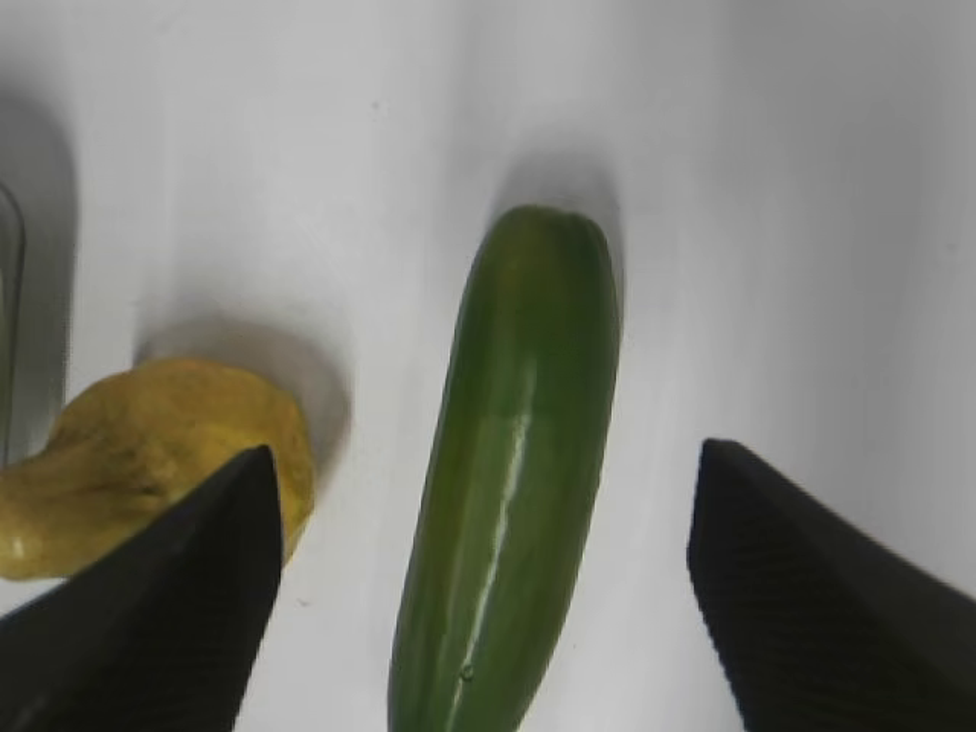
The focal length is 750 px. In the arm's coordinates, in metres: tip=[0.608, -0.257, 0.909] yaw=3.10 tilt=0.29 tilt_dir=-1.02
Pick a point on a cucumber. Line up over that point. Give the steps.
Cucumber: at (516, 458)
Going straight down, the gripper lands at: (523, 392)
Offset right in the picture ≈ -0.001 m
Offset up in the picture ≈ -0.016 m
Picture right, in the arm's axes = (cos(yaw), sin(yaw)) = (cos(3.10), sin(3.10)) = (-0.999, 0.042)
Picture up, in the arm's axes = (-sin(yaw), cos(yaw)) = (-0.042, -0.999)
Move = offset right · picture right + offset up · picture up = -0.001 · (-0.999, 0.042) + (-0.016) · (-0.042, -0.999) = (0.002, 0.016) m
Target = tip + move = (0.608, -0.257) + (0.002, 0.016) = (0.610, -0.241) m
Length of the move = √(0.002² + 0.016²) = 0.016 m
Lined up before the move (within 0.02 m)? 0.016 < 0.02, so yes
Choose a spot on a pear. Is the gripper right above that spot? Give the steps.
Pear: at (154, 427)
Going straight down, the gripper lands at: (523, 392)
Offset right in the picture ≈ -0.095 m
Offset up in the picture ≈ -0.011 m
Picture right, in the arm's axes = (cos(yaw), sin(yaw)) = (cos(3.10), sin(3.10)) = (-0.999, 0.042)
Picture up, in the arm's axes = (-sin(yaw), cos(yaw)) = (-0.042, -0.999)
Move = offset right · picture right + offset up · picture up = -0.095 · (-0.999, 0.042) + (-0.011) · (-0.042, -0.999) = (0.095, 0.007) m
Target = tip + move = (0.608, -0.257) + (0.095, 0.007) = (0.703, -0.250) m
Length of the move = √(0.095² + 0.007²) = 0.095 m
Lined up (within 0.02 m)? 0.095 ≥ 0.02, so no
